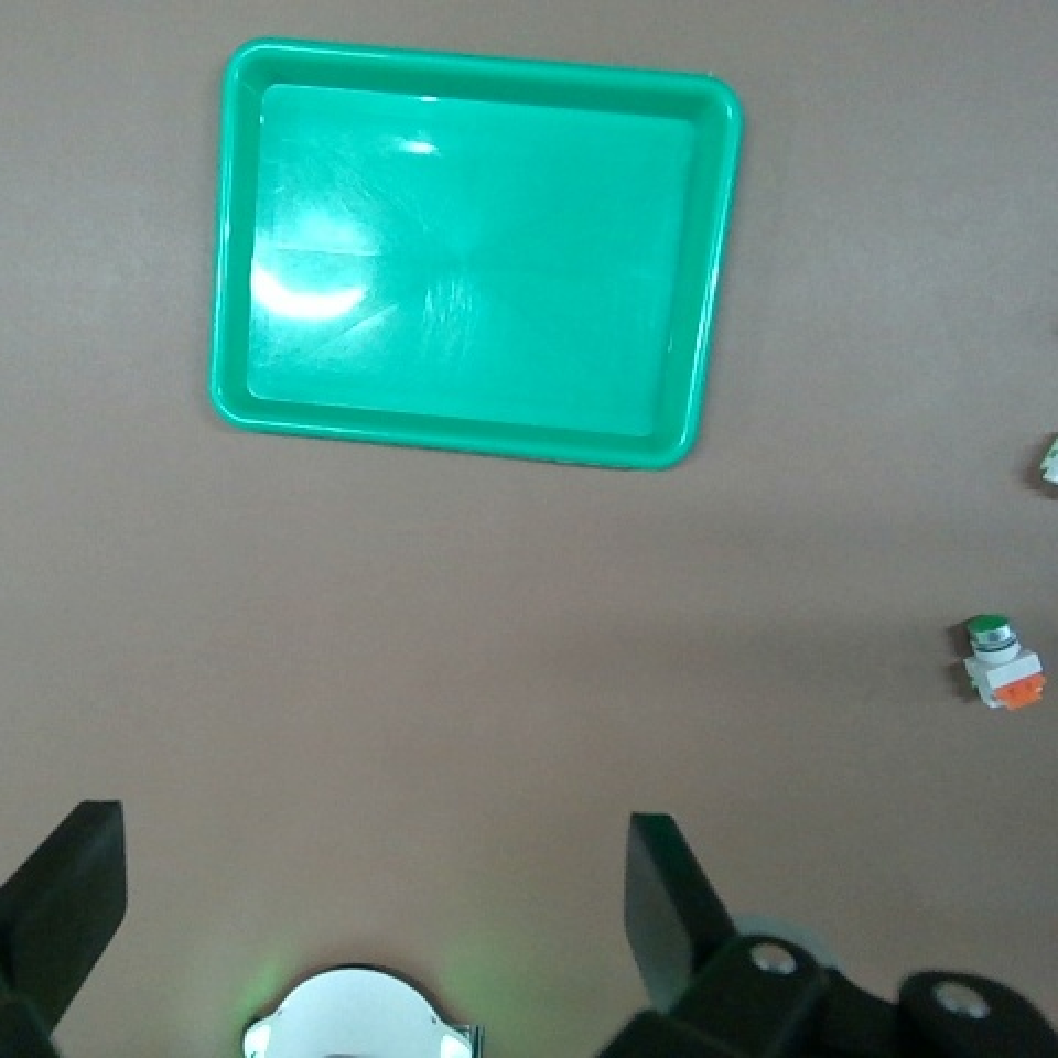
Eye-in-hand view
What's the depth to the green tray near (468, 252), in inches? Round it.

23 in

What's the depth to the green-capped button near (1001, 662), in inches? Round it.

24 in

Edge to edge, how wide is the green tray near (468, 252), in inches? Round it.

13 in

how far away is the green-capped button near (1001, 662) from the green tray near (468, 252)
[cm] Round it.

48 cm

